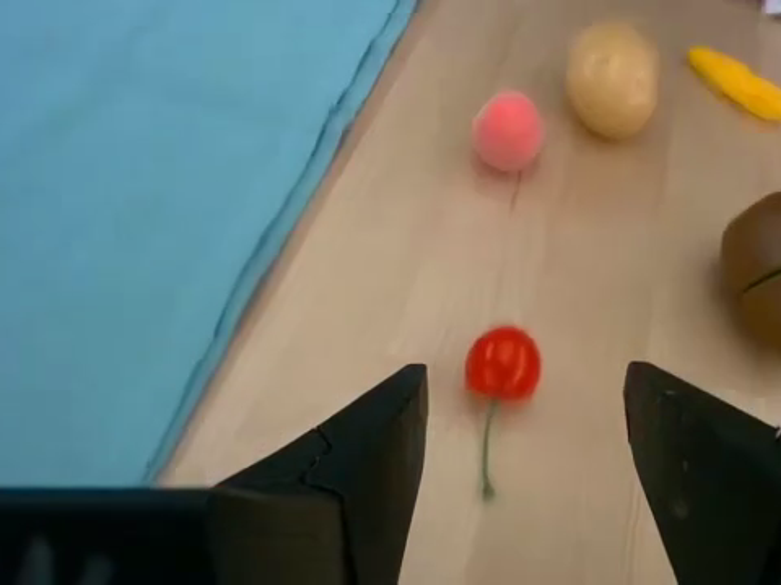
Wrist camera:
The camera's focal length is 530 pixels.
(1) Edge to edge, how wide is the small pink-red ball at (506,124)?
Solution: About 3.2 centimetres, judging by the image.
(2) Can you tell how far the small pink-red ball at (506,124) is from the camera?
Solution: Somewhere near 21.6 centimetres.
